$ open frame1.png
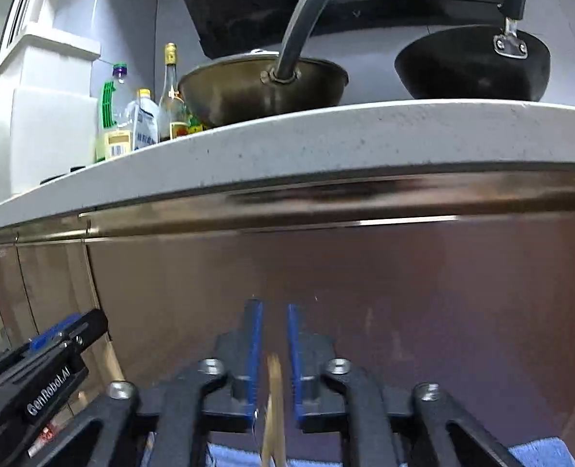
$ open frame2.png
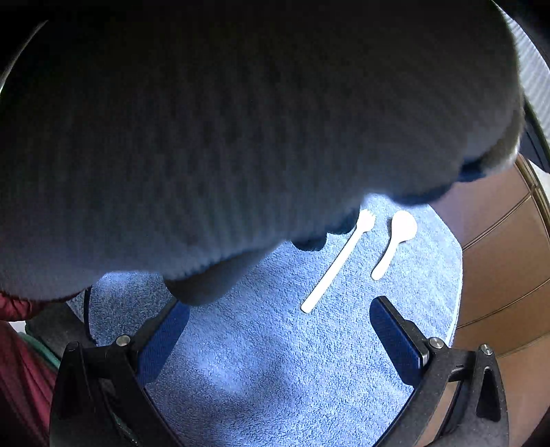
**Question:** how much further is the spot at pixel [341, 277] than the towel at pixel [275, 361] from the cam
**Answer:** 7.1 centimetres

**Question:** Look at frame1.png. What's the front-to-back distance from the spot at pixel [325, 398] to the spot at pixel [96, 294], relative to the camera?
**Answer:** 22.7 centimetres

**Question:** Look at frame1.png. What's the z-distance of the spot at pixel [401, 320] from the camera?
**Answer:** 21.0 centimetres

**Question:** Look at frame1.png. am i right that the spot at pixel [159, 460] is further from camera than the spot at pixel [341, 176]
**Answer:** no

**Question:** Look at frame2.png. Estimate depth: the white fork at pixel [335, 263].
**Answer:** 25.2 centimetres

